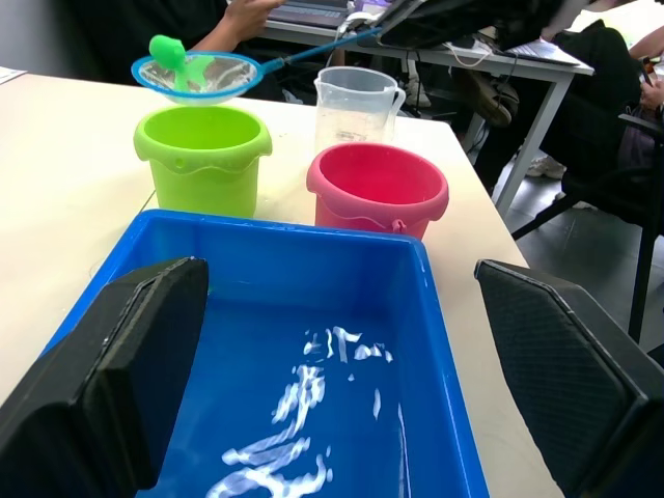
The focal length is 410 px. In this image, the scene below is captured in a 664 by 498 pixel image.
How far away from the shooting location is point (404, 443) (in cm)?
22.7

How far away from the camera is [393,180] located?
1.241 feet

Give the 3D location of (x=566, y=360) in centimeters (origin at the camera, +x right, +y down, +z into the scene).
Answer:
(3.8, 1.8, 6.6)

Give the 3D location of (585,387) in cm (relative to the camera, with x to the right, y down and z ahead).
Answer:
(3.9, 2.2, 6.3)

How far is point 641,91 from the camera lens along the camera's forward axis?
1.029 meters

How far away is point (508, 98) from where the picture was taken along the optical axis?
109.1cm

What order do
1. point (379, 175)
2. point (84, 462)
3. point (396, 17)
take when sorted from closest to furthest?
point (84, 462)
point (396, 17)
point (379, 175)

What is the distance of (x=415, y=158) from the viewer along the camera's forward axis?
357mm

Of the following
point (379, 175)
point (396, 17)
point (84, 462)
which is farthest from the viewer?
point (379, 175)

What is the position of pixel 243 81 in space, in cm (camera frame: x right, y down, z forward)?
(-7.3, -13.8, 33.7)

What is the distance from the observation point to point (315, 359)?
0.267 meters

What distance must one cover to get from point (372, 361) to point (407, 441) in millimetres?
55

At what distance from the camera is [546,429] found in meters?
0.072

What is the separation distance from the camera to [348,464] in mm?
216

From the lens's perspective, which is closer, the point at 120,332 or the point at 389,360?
the point at 120,332

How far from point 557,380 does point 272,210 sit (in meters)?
0.367

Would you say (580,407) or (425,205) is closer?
(580,407)

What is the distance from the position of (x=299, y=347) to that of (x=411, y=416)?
0.086 meters

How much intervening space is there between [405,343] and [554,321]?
0.194 metres

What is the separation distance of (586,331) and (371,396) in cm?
20.1

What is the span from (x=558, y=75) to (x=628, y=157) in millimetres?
273

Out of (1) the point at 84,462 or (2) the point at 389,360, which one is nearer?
(1) the point at 84,462

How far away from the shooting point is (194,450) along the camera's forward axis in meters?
0.217
